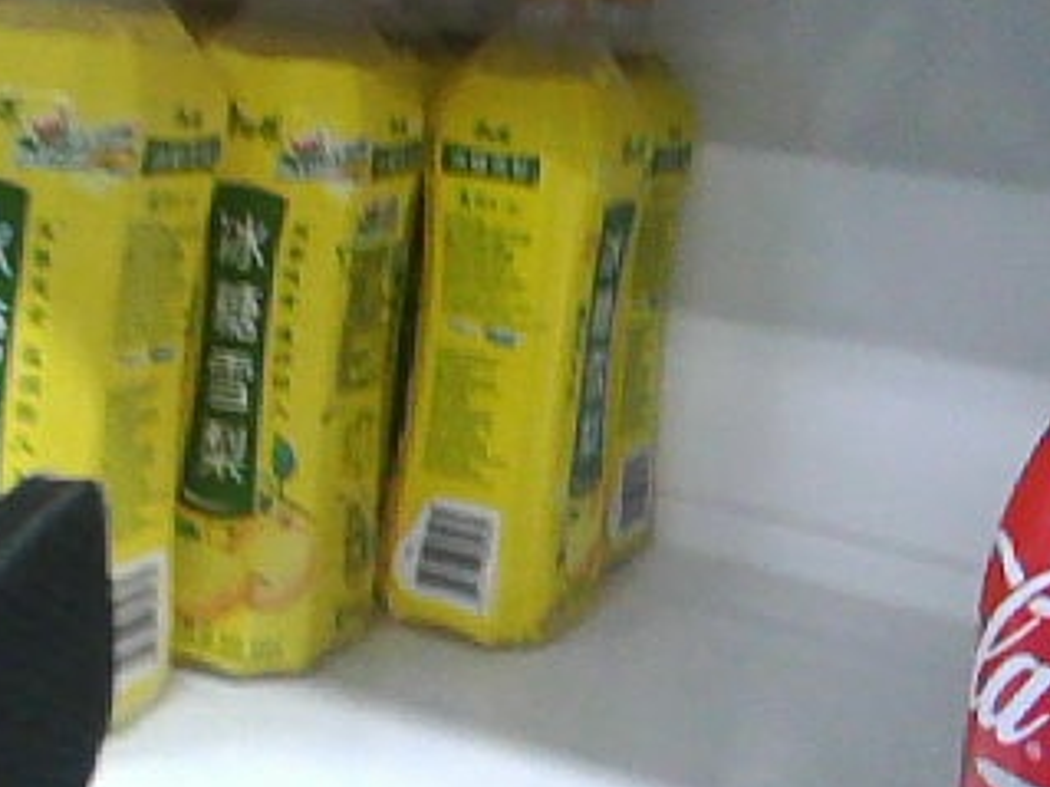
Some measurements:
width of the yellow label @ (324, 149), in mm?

55

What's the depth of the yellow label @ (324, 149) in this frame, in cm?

43.6

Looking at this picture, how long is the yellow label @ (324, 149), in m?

0.172

